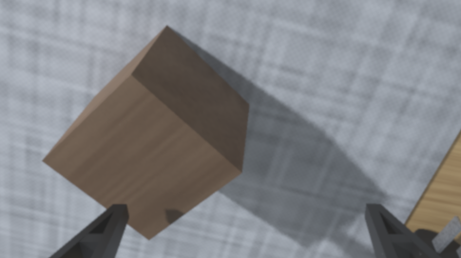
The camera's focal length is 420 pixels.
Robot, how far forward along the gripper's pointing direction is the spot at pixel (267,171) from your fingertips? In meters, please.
0.053 meters.
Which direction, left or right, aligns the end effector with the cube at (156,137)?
Left.
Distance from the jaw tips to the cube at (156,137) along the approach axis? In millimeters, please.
9 millimeters.
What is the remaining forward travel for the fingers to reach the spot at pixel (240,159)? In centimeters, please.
1.3 centimeters.
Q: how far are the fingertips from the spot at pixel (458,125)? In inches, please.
3.8 inches.
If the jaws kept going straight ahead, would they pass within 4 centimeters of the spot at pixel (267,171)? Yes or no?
Yes.
